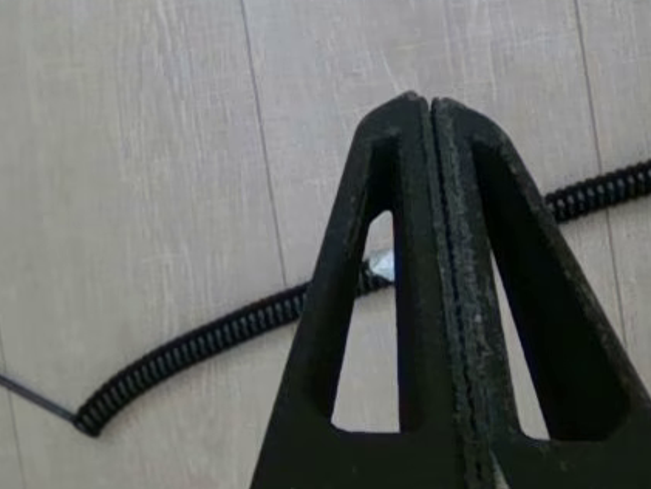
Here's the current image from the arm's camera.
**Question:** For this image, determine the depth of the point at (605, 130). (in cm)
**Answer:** roughly 60.9cm

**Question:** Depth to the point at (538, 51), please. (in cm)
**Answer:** roughly 61.1cm

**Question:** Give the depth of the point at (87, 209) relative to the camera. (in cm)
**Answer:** roughly 67.4cm

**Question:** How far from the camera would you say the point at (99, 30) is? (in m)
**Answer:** roughly 0.659m

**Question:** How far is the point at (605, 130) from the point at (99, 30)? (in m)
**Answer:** roughly 0.332m

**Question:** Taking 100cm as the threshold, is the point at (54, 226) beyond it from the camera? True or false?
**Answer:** false

